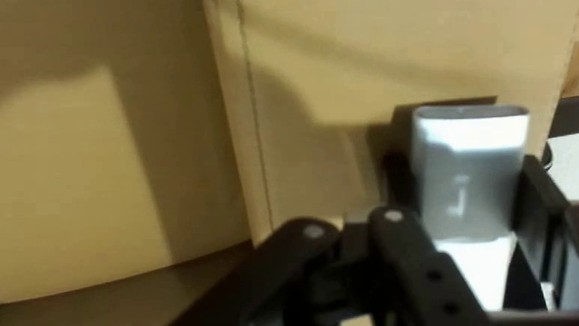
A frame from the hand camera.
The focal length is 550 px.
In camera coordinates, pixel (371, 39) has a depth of 14.2 centimeters.
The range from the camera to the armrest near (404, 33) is 14.1 centimeters.
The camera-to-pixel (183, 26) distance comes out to 38.3 centimeters.
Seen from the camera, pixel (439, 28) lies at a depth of 14.1 centimeters.
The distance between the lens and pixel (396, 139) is 16.6 centimeters.
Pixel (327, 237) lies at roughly 11.8 centimeters from the camera.
